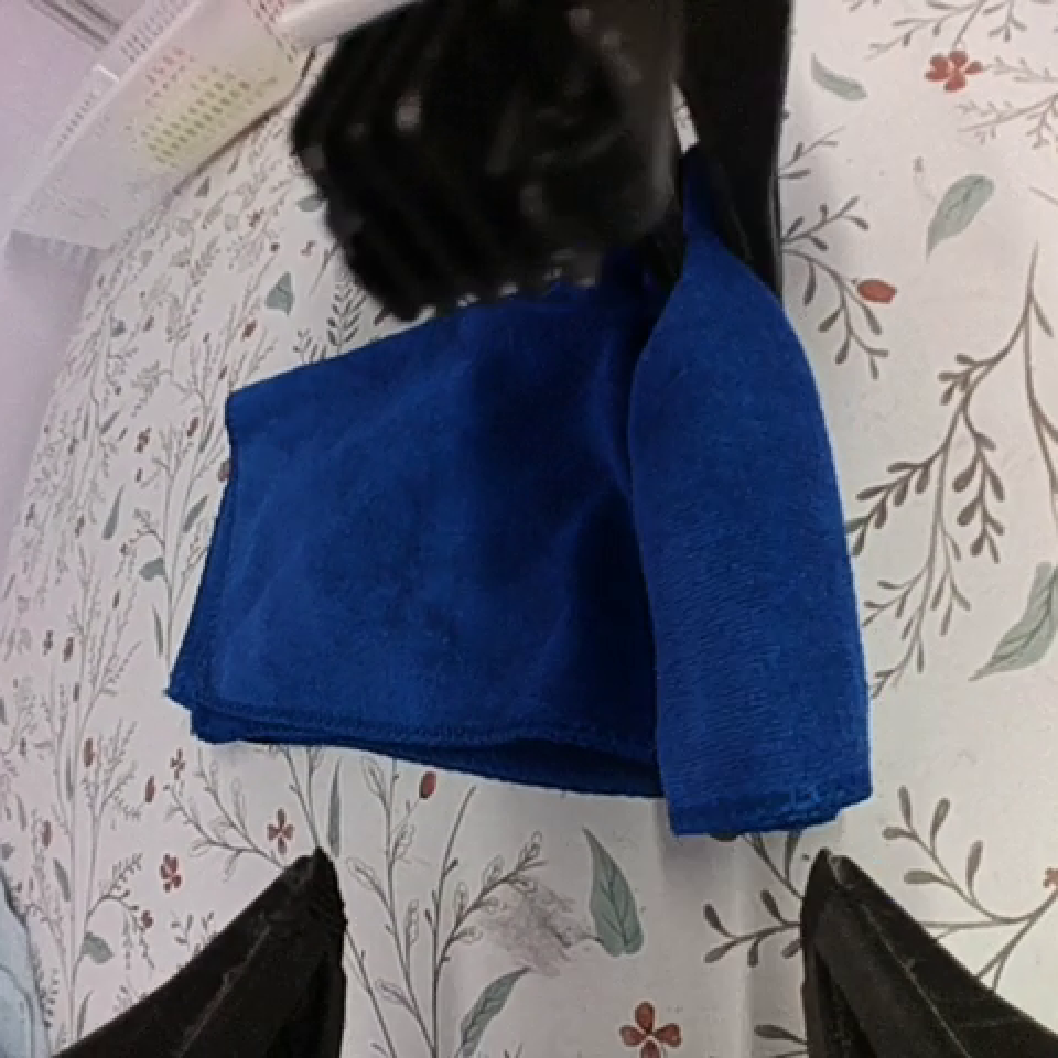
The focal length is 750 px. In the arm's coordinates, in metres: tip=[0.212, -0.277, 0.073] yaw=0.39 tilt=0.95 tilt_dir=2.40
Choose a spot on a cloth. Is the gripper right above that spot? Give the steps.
Cloth: at (530, 545)
Going straight down, the gripper lands at: (736, 860)
Error right in the image ~ -0.046 m
Error up in the image ~ 0.077 m
Image right, in the arm's axes = (cos(yaw), sin(yaw)) = (cos(0.39), sin(0.39)) = (0.925, 0.380)
Image up, in the arm's axes = (-sin(yaw), cos(yaw)) = (-0.380, 0.925)
Move = error right * image right + error up * image up = -0.046 * (0.925, 0.380) + 0.077 * (-0.380, 0.925) = (-0.072, 0.054) m
Goal = tip + move = (0.212, -0.277) + (-0.072, 0.054) = (0.140, -0.223) m
Distance to move = sqrt((-0.072)**2 + 0.054**2) = 0.090 m
Lined up (within 0.02 m)? 0.090 >= 0.02, so no
